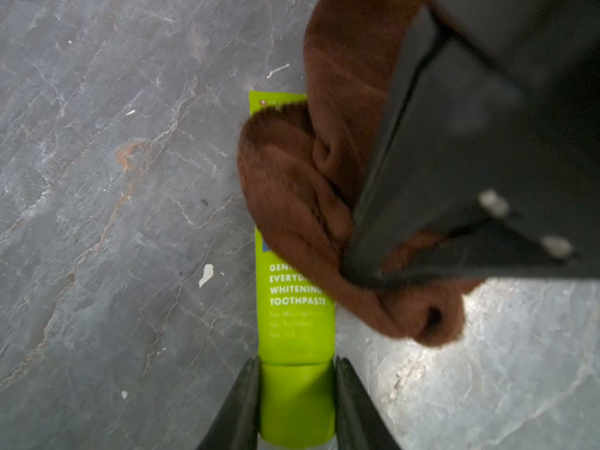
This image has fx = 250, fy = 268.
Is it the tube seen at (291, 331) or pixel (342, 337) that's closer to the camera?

the tube seen at (291, 331)

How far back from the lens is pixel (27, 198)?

Around 145 millimetres.

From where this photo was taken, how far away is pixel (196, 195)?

Roughly 138 millimetres from the viewpoint.

